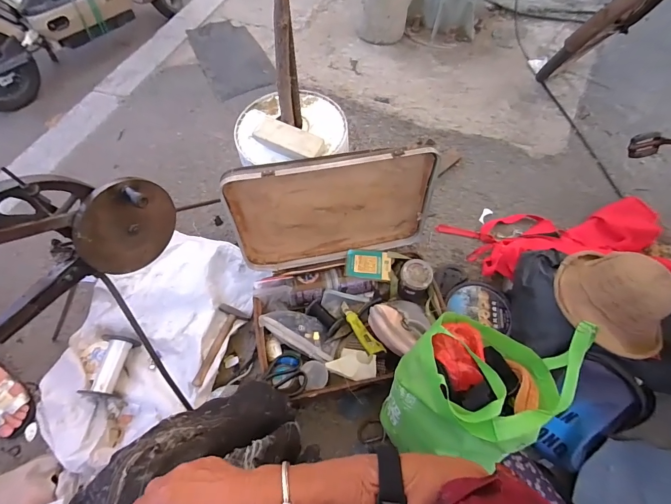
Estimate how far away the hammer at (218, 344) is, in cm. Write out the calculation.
Opposite edges: (245, 312), (192, 384)
True span across the view ≈ 23.5 cm
Span in the image = √((245 - 192)² + (384 - 312)²) = 89 px
Focal length ≈ 350 px
Depth = focal length · true span / span in the image = 350 · 23.5 / 89 = 92.4 cm
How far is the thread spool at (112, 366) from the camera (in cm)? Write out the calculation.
Opposite edges: (121, 335), (99, 396)
True span across the view ≈ 16.2 cm
Span in the image = √((121 - 99)² + (396 - 335)²) = 65 px
Depth = focal length · true span / span in the image = 350 · 16.2 / 65 = 87.2 cm
